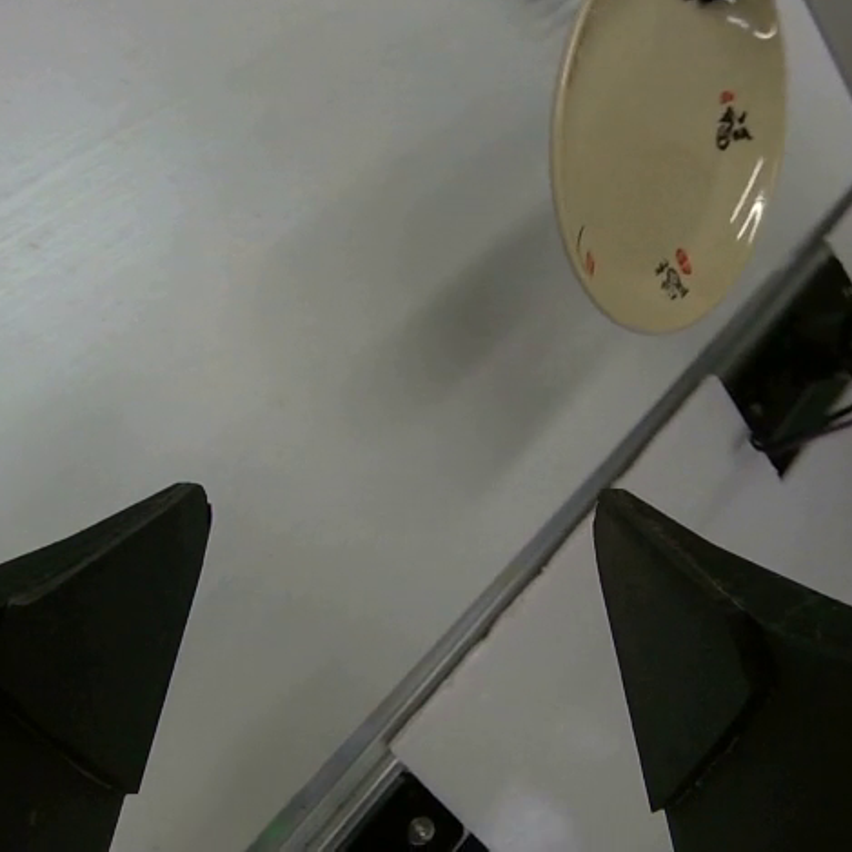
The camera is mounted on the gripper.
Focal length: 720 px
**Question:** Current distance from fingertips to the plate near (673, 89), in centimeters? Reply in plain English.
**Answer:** Distance from the claw tips to the plate near (673, 89) is estimated at 23.6 cm.

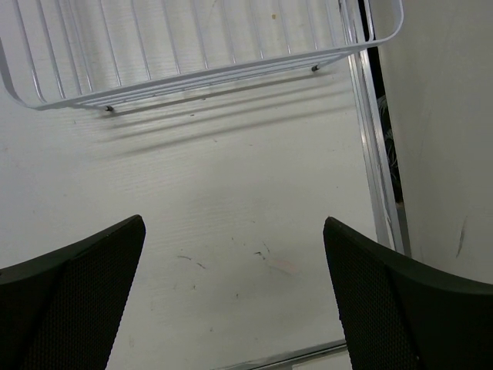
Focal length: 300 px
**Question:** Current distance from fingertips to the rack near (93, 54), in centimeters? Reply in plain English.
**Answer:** Distance from the claw tips to the rack near (93, 54) is estimated at 29.0 cm.

